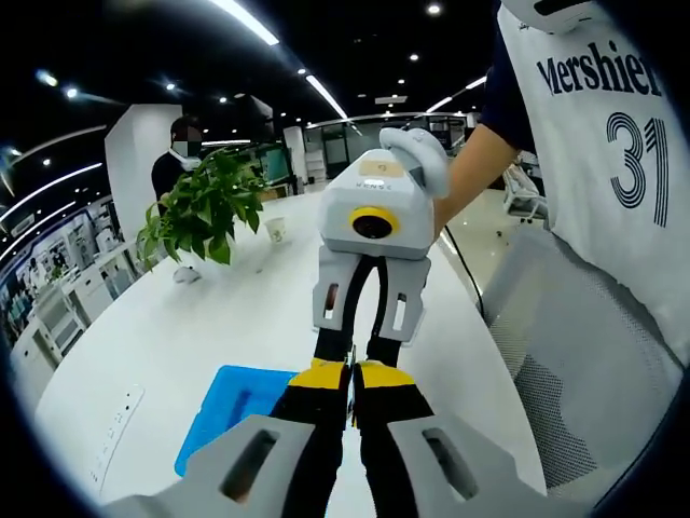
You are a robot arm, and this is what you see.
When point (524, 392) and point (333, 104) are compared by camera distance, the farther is point (333, 104).
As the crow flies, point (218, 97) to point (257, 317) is 4.109m.
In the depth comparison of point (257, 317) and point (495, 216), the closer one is point (257, 317).
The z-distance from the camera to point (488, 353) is 0.253m.
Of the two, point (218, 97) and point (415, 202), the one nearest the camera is point (415, 202).
